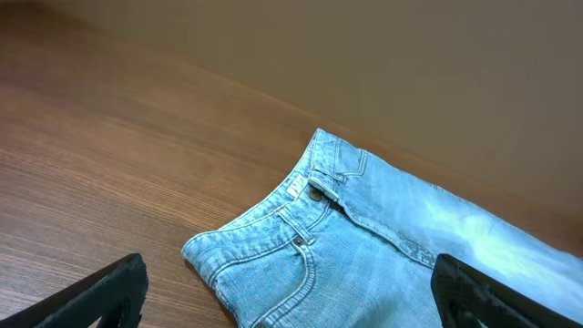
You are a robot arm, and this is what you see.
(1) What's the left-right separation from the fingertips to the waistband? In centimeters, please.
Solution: left 0.9 cm
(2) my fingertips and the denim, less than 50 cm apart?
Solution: yes
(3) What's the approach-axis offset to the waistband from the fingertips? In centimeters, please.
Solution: 19.0 cm
